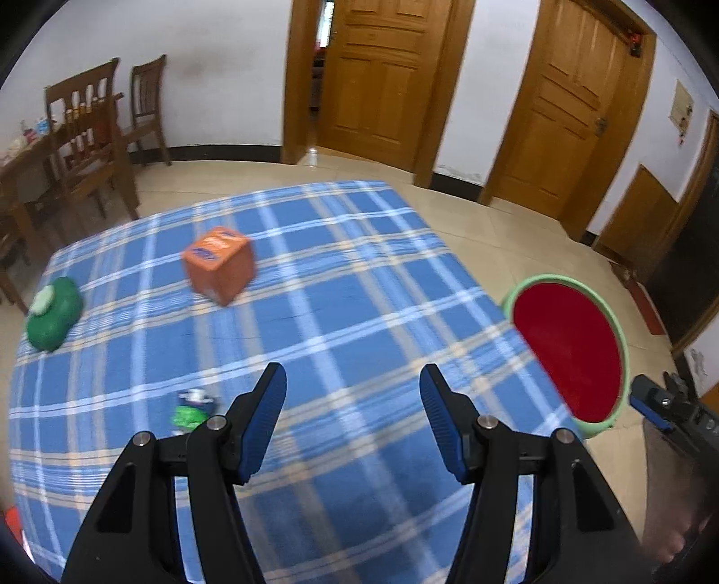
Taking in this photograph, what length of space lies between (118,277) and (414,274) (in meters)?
0.33

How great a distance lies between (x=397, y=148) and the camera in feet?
5.58

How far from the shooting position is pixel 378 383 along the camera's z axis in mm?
193

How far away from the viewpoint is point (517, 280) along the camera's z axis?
1186 millimetres

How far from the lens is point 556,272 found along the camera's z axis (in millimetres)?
1299

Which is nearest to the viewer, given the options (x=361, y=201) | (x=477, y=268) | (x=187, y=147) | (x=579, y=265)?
(x=361, y=201)

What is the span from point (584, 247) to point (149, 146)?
3600 millimetres

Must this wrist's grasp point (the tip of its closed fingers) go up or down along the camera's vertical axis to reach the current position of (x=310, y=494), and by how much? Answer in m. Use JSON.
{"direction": "down", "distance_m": 0.086}

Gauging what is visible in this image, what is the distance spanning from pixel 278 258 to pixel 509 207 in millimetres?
1988

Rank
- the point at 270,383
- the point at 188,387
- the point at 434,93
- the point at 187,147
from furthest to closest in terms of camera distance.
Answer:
the point at 187,147 > the point at 434,93 > the point at 188,387 > the point at 270,383

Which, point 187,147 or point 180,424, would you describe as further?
point 187,147

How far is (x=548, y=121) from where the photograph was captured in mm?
1253

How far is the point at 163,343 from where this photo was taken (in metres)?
0.19

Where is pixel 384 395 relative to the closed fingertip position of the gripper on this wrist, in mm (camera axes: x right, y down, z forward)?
(21, 35, 57)

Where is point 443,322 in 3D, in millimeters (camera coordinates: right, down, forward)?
(78, 22, 238)

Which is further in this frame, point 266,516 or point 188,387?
point 188,387

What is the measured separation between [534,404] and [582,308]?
273 mm

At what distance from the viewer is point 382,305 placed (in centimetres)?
24.3

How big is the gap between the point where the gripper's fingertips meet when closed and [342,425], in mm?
65

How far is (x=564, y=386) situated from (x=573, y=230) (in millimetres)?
1946

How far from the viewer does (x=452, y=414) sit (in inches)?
3.15

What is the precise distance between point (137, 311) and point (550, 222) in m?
2.42

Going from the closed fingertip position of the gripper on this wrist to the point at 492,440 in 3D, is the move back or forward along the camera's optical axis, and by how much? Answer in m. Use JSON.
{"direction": "back", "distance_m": 0.065}

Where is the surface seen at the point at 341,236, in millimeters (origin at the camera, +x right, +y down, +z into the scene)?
(-17, -67, 301)

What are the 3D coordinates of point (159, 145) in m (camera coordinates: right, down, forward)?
(-1.471, -1.134, 1.444)

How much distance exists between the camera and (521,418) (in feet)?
0.59

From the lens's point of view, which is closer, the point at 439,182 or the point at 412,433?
the point at 412,433
